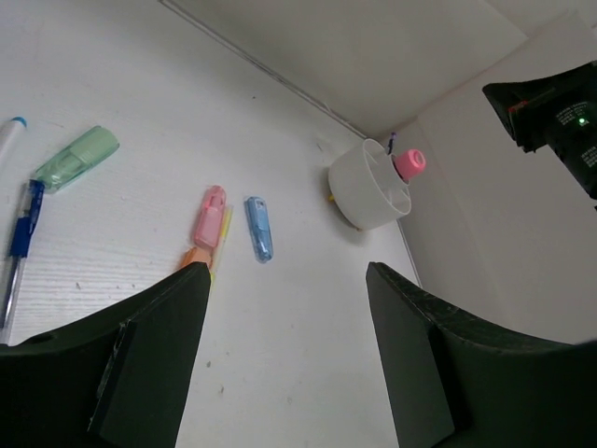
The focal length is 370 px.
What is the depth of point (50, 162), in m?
0.291
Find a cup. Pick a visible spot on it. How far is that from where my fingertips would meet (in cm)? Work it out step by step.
Where the fingertips would meet: pixel (286, 269), depth ≈ 14.9 cm
Cup: pixel (366, 187), depth ≈ 57.8 cm
Forward = object depth − fingertip depth = 57.8 − 14.9 = 42.9 cm
Right of the fingertips ≈ 10.9 cm
Down from the fingertips ≈ -8.3 cm
Straight-line distance = √(forward² + right² + down²) = √(42.9² + 10.9² + (-8.3)²) = 45.0 cm
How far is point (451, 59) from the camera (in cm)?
78.1
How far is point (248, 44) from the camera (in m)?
0.659
